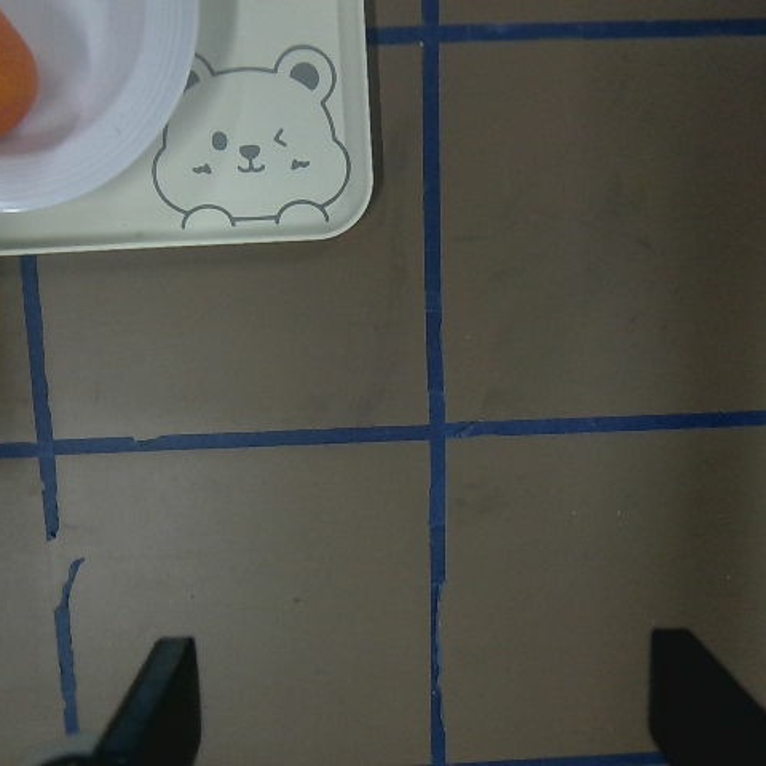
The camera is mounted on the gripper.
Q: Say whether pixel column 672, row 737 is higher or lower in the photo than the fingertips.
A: Lower
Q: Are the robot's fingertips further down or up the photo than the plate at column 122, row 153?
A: Down
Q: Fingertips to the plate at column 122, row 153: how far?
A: Roughly 0.36 metres
